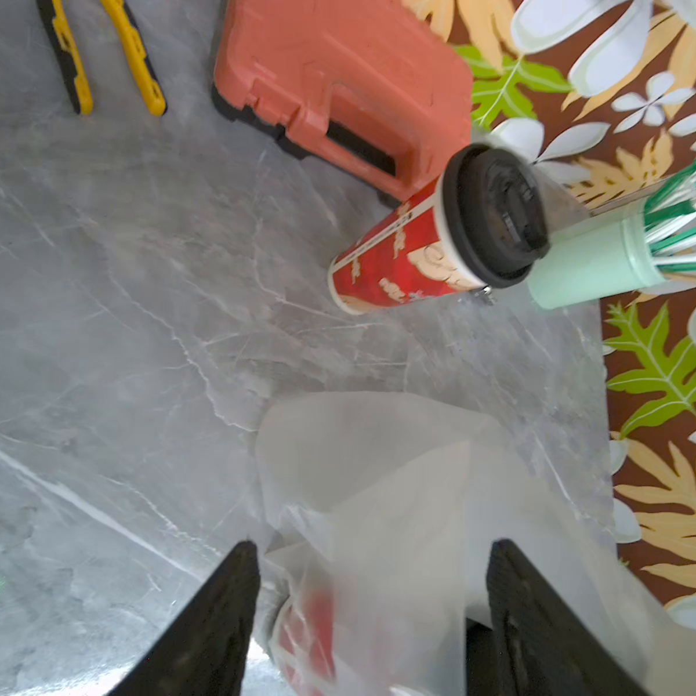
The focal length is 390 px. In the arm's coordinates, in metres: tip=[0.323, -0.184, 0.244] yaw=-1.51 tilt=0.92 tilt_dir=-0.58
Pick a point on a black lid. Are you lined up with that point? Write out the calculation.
Black lid: pixel (490, 192)
Where the gripper would land if lowered straight down: (171, 485)
Offset right in the image ≈ 0.119 m
Offset up in the image ≈ 0.161 m
Image right, in the arm's axes = (cos(yaw), sin(yaw)) = (cos(-1.51), sin(-1.51)) = (0.061, -0.998)
Image up, in the arm's axes = (-sin(yaw), cos(yaw)) = (0.998, 0.061)
Move = offset right × image right + offset up × image up = 0.119 × (0.061, -0.998) + 0.161 × (0.998, 0.061) = (0.168, -0.109) m
Target = tip + move = (0.323, -0.184) + (0.168, -0.109) = (0.491, -0.293) m
Length of the move = √(0.168² + (-0.109)²) = 0.200 m
Lined up (within 0.02 m)? 0.200 ≥ 0.02, so no
